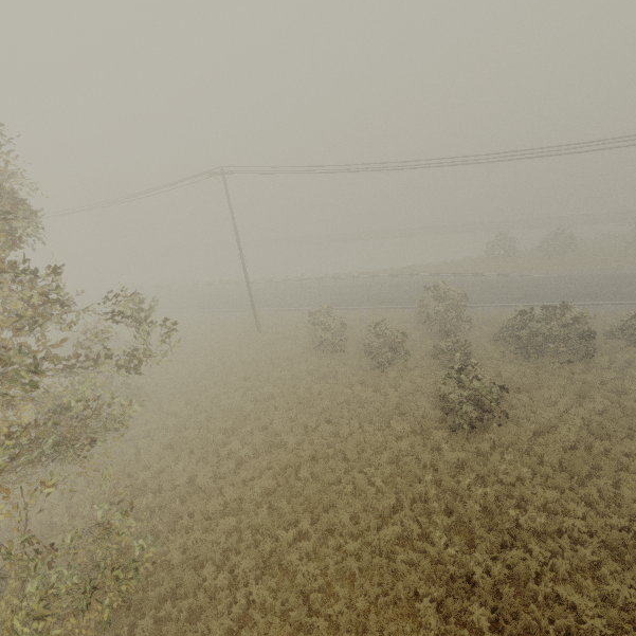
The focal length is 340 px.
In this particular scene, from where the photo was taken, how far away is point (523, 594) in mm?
8948

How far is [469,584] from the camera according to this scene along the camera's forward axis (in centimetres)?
931

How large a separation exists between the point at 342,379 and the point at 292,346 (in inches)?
235

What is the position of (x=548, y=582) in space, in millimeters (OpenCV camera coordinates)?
(6051, 6944, 8846)

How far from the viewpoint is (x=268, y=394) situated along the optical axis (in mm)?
18956

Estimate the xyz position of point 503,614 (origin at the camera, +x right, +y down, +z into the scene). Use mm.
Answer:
(4653, 7449, 8489)

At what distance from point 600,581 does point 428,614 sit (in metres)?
4.79

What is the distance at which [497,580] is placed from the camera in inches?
360

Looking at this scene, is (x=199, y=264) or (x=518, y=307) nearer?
(x=518, y=307)

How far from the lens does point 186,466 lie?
1475cm

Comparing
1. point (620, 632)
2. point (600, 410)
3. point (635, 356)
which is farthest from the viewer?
point (635, 356)

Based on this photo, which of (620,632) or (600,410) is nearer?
(620,632)

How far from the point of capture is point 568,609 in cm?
808

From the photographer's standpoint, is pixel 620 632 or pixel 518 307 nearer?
pixel 620 632

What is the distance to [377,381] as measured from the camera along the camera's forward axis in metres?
18.5

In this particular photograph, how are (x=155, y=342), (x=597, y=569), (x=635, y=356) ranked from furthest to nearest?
(x=155, y=342)
(x=635, y=356)
(x=597, y=569)

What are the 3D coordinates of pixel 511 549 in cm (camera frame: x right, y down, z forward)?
(574, 687, 1000)

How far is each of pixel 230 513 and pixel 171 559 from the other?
2217 millimetres

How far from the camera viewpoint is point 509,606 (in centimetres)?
834

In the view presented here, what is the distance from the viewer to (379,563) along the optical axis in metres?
9.93

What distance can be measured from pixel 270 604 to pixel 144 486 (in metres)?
7.54

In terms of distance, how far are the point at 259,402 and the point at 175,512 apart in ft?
20.3
